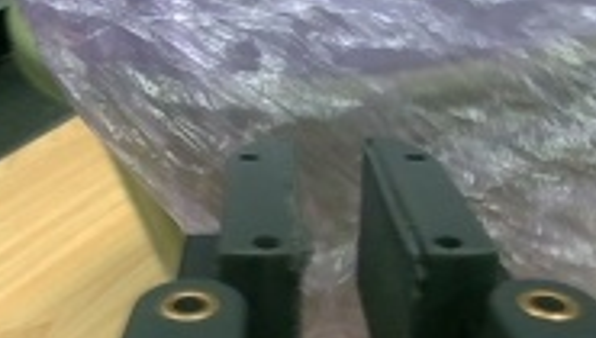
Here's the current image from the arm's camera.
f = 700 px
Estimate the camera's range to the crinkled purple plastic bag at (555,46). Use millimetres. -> approximately 127 mm
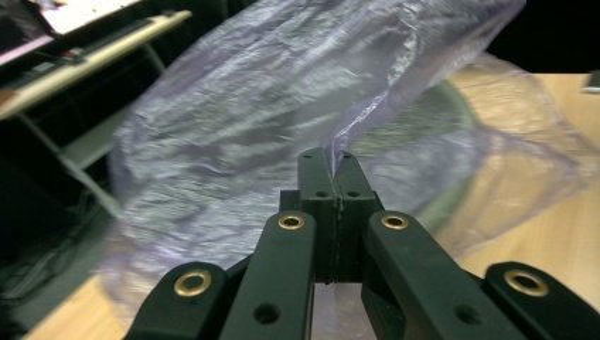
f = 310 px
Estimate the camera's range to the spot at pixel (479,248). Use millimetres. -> approximately 310 mm
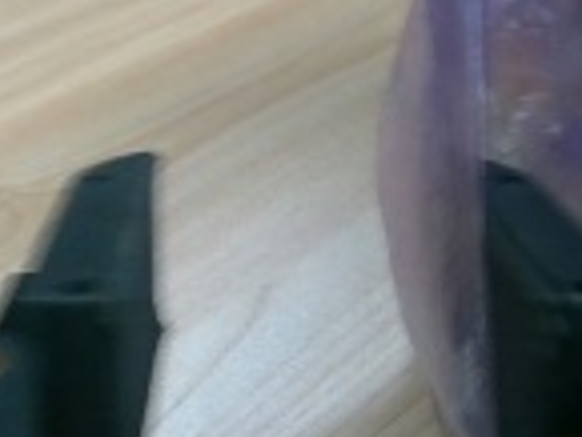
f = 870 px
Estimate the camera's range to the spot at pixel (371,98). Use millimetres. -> approximately 298 mm
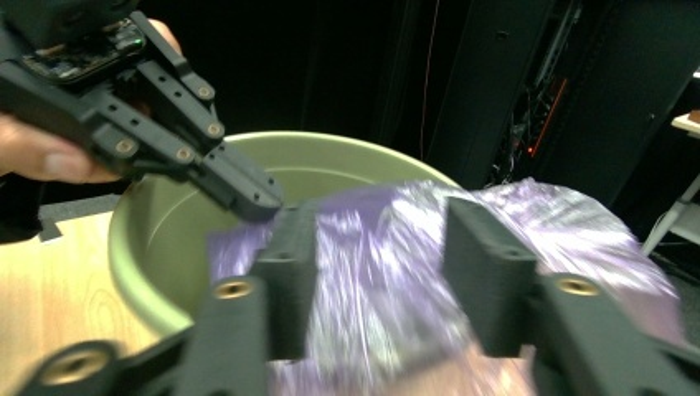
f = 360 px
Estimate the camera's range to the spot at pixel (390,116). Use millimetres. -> approximately 1605 mm
